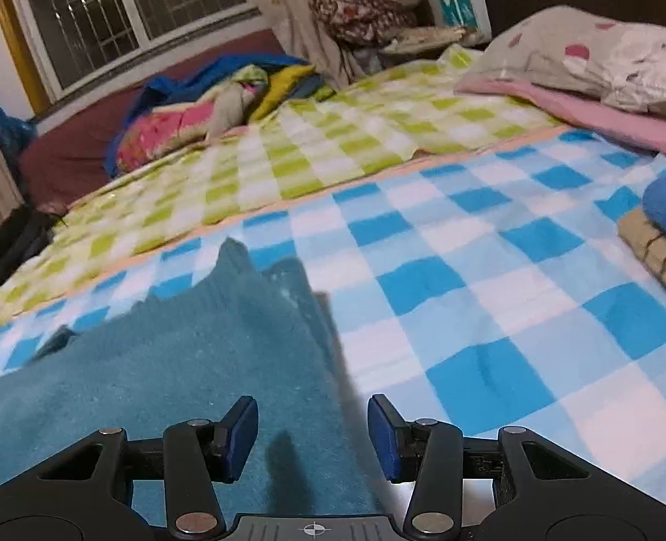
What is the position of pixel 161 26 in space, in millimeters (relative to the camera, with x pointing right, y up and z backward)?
(-915, 1374, -1795)

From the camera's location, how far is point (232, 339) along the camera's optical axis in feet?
0.77

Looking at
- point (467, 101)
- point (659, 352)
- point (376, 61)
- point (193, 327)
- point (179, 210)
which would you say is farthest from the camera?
point (376, 61)

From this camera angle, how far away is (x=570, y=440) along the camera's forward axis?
14.8 cm

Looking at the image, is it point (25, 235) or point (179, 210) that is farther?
point (25, 235)

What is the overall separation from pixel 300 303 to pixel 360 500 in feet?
0.42

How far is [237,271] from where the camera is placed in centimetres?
26.4

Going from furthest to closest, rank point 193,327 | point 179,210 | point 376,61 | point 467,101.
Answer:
point 376,61 → point 467,101 → point 179,210 → point 193,327

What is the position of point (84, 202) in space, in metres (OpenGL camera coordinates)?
(-0.723, 0.215, -1.017)

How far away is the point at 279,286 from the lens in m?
0.27

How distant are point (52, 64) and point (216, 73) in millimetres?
1164

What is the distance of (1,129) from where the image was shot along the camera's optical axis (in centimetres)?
158.4

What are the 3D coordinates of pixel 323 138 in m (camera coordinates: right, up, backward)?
(-0.016, 0.235, -0.690)

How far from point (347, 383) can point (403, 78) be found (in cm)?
104.6

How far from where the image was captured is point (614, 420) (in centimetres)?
14.8

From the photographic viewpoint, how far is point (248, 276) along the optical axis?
10.00 inches

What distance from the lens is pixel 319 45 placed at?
5.689ft

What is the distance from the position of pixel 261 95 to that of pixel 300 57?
39.9 centimetres

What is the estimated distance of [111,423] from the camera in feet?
0.62

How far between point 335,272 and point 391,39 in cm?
160.8

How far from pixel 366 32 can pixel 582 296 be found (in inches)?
66.15

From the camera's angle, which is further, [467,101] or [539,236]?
[467,101]
